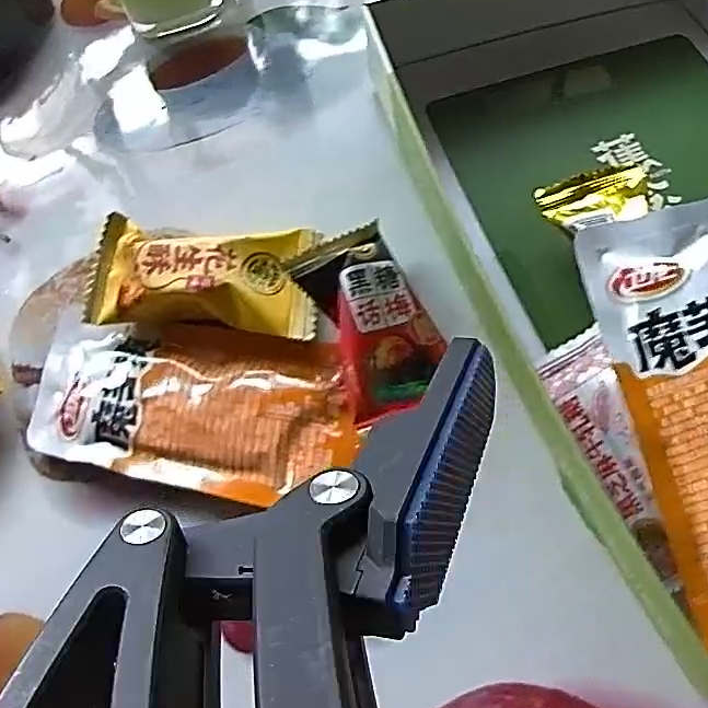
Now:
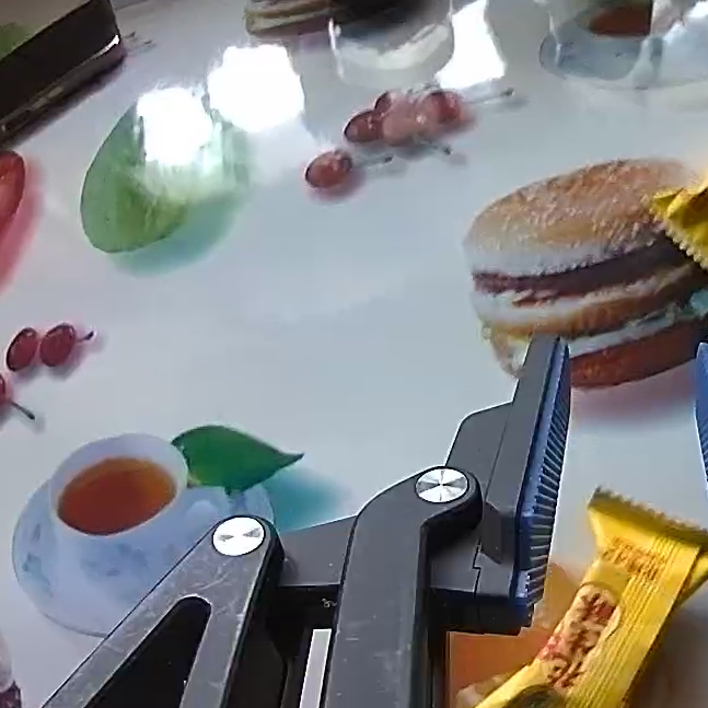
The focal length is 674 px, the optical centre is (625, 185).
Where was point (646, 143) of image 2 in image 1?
[162, 212]
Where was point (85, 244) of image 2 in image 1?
out of view
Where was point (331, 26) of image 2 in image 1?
out of view
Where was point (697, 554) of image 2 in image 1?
hidden
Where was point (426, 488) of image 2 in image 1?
on the gripper
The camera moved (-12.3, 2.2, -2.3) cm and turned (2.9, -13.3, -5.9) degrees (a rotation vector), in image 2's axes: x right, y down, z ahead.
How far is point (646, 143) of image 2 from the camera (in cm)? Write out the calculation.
Match in image 1: (162, 212)
Lens distortion: too large to triangulate
Depth by eye ≈ 25.4 cm
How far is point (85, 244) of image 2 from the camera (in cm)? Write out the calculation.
Match in image 1: out of view, so can't triangulate
Depth by eye ≈ 20.4 cm
